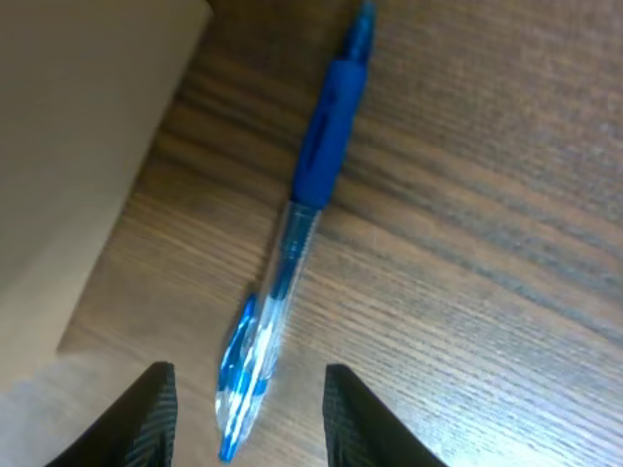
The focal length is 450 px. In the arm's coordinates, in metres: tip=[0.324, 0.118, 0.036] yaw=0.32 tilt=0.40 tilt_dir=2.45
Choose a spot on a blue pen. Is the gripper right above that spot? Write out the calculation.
Blue pen: at (257, 338)
Spot straight below the gripper: (283, 320)
Offset right in the picture ~ -0.007 m
Offset up in the picture ~ -0.006 m
Picture right, in the arm's axes = (cos(yaw), sin(yaw)) = (cos(0.32), sin(0.32)) = (0.949, 0.315)
Picture up, in the arm's axes = (-sin(yaw), cos(yaw)) = (-0.315, 0.949)
Move = offset right * picture right + offset up * picture up = -0.007 * (0.949, 0.315) + (-0.006) * (-0.315, 0.949) = (-0.005, -0.008) m
Target = tip + move = (0.324, 0.118) + (-0.005, -0.008) = (0.319, 0.110) m
Length of the move = sqrt((-0.005)**2 + (-0.008)**2) = 0.009 m
Lined up (within 0.02 m)? 0.009 < 0.02, so yes
